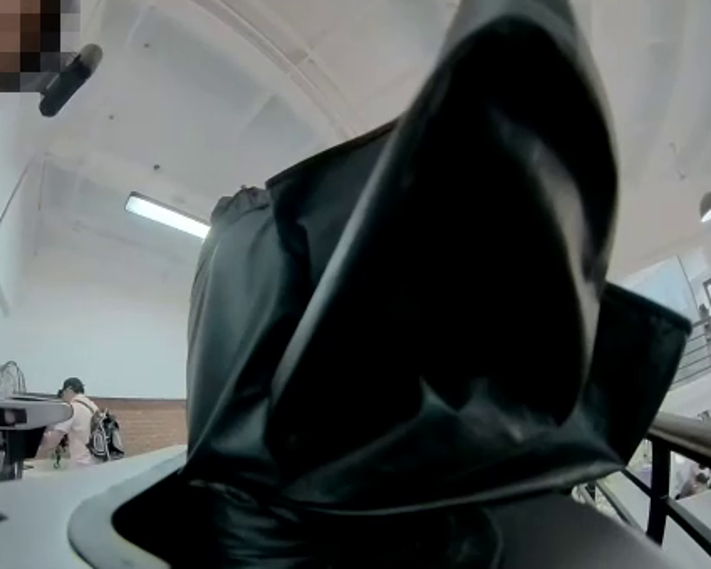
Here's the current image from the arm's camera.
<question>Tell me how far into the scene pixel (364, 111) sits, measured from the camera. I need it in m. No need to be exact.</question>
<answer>In camera coordinates, pixel (364, 111) has a depth of 2.09 m.</answer>
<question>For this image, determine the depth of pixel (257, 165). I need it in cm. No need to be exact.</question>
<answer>From the viewpoint of this photo, pixel (257, 165) is 212 cm away.</answer>
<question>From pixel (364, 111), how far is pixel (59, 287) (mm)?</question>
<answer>Taking depth into account, pixel (364, 111) and pixel (59, 287) are 3401 mm apart.</answer>
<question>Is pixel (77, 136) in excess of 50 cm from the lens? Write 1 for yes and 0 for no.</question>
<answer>1</answer>
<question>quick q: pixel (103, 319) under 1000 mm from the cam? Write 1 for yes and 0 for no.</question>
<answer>0</answer>
